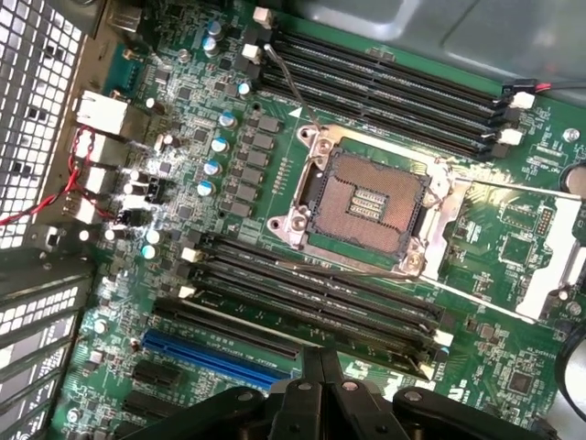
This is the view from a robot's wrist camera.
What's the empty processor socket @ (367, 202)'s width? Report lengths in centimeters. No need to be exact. 6
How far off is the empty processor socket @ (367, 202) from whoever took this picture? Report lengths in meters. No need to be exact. 0.21
